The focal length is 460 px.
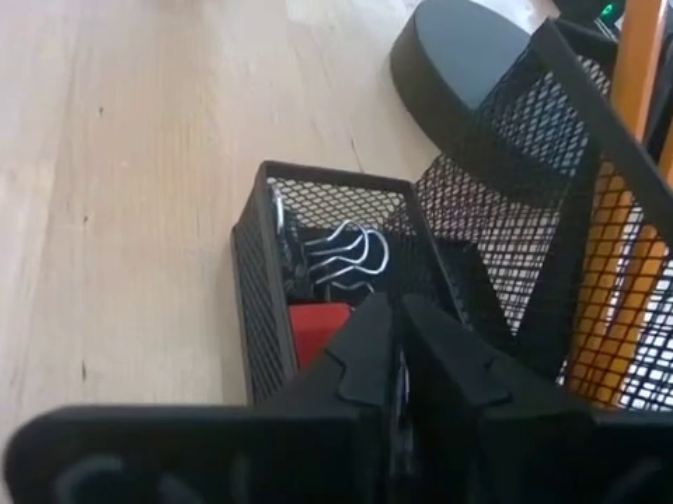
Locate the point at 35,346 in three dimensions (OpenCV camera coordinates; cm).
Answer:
(-7.2, 2.3, 11.1)

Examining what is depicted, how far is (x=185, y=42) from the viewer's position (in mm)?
204

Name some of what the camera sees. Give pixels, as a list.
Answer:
- small red block (318,332)

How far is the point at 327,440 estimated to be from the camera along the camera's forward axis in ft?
0.11

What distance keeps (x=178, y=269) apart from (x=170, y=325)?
0.063 ft

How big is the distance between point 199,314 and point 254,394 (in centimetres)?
2.9

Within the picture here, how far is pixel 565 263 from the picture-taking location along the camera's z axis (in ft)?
0.37

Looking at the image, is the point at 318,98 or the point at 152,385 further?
the point at 318,98

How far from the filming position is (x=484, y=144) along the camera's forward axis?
0.13m

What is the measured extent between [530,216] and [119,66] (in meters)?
0.16

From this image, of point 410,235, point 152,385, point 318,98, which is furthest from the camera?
point 318,98

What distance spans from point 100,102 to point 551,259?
0.527ft

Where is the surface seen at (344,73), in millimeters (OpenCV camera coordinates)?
(4, -94, 240)

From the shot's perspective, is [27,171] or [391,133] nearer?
[27,171]

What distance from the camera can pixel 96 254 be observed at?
0.13 meters

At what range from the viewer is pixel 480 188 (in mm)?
137

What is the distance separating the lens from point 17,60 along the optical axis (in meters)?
0.16

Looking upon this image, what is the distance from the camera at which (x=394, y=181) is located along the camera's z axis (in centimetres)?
14.6
